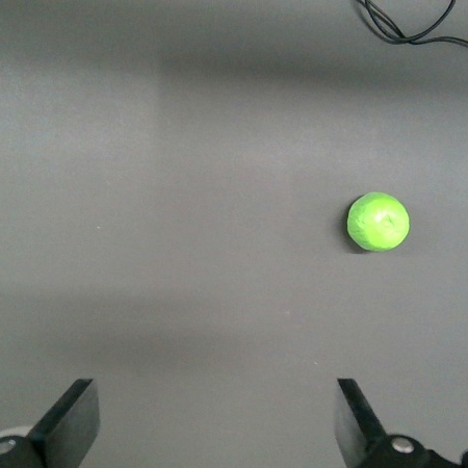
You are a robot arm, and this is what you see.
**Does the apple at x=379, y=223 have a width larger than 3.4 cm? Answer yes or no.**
Yes

